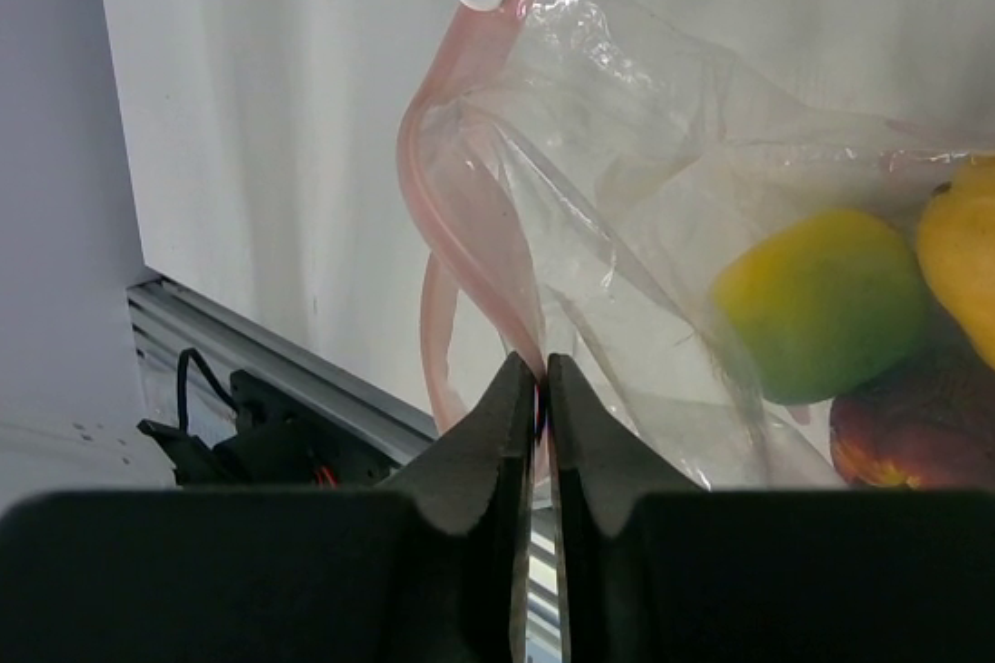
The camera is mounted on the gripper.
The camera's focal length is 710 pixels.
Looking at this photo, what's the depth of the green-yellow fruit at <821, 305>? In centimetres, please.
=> Roughly 26.4 centimetres.
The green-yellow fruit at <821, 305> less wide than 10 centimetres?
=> Yes
